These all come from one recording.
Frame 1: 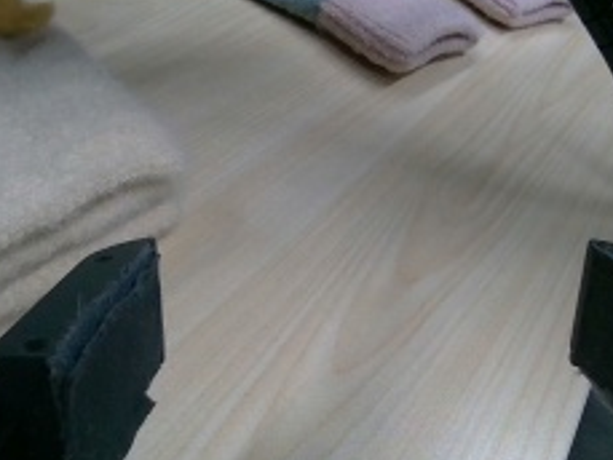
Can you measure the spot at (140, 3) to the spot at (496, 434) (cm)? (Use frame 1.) 22.3 cm
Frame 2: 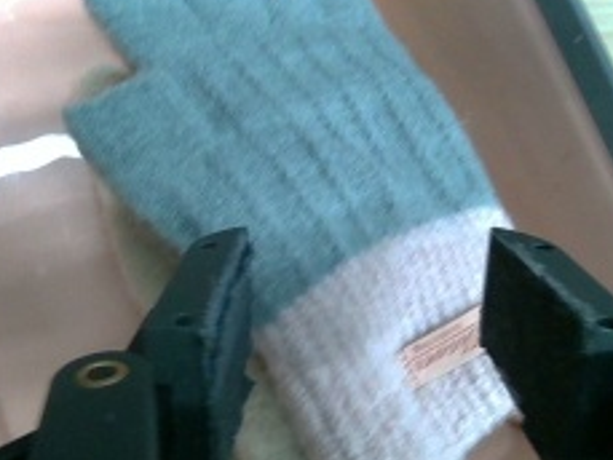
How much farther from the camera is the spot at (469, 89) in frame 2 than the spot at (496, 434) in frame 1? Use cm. 5.0 cm
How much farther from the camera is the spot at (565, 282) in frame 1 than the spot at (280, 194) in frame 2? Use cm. 7.8 cm
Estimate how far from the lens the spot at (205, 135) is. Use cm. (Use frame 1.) 21.3 cm
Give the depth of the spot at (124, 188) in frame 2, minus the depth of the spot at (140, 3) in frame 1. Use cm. -13.2 cm
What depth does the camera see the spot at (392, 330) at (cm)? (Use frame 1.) 17.8 cm
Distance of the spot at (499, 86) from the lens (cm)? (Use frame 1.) 29.3 cm
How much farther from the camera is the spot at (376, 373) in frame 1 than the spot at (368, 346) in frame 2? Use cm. 3.8 cm
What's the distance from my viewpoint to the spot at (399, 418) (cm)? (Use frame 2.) 12.6 cm
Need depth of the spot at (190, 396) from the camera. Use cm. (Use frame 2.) 7.1 cm
